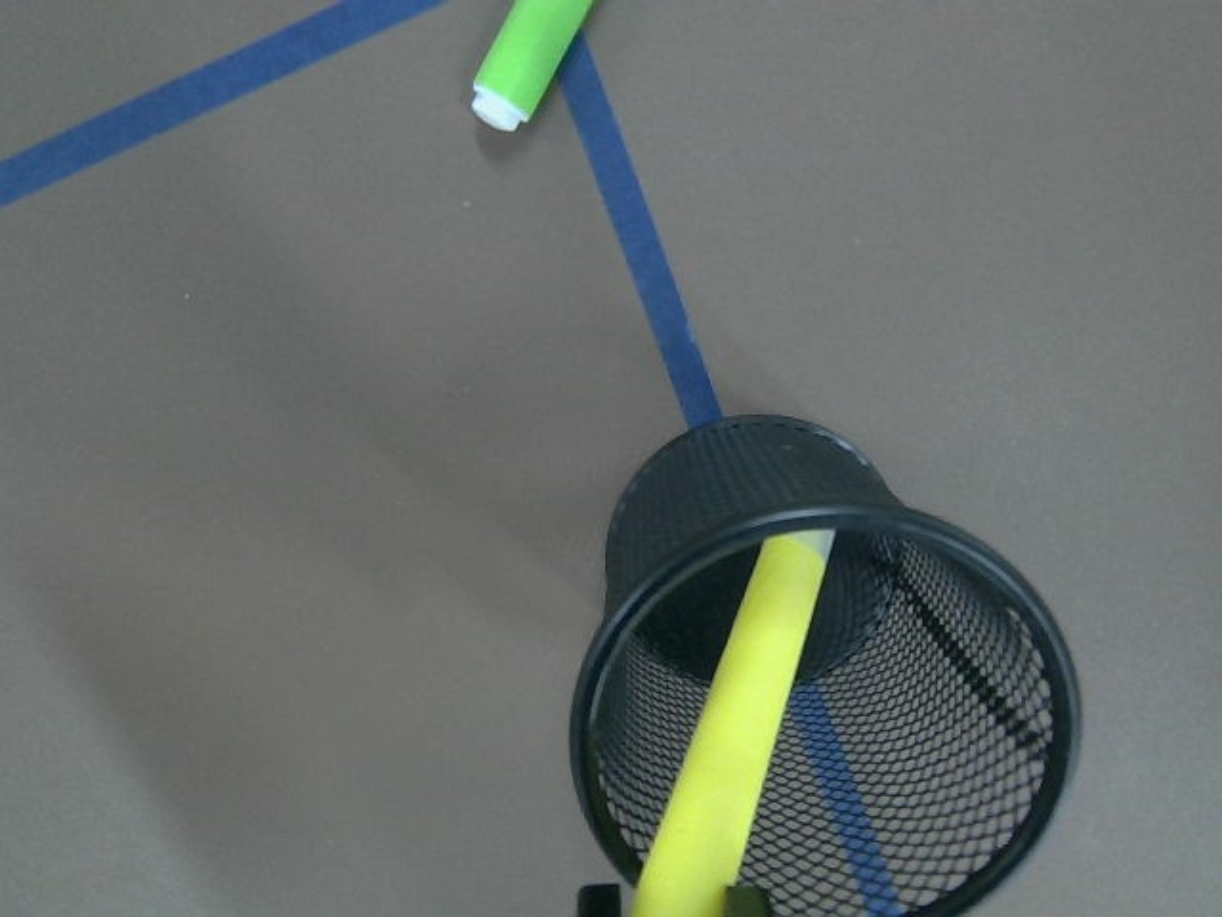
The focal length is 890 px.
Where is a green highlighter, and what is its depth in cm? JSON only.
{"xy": [531, 42], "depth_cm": 20.7}
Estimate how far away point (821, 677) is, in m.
0.250
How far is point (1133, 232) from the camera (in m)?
0.225
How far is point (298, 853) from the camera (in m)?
0.276
